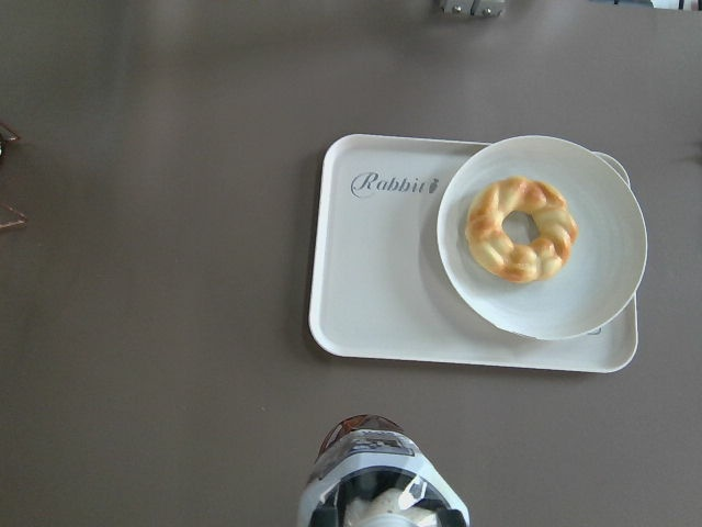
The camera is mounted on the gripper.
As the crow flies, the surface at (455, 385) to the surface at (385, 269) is 12.6 cm.
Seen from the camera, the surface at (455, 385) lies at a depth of 47.0 cm.
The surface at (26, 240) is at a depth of 48.2 cm.
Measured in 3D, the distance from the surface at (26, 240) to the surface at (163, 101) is 18.9 cm.
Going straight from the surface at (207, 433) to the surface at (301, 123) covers 31.1 cm.
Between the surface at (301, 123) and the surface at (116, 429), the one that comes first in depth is the surface at (116, 429).
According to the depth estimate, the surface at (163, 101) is 51.9 cm from the camera.
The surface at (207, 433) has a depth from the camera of 45.2 cm.
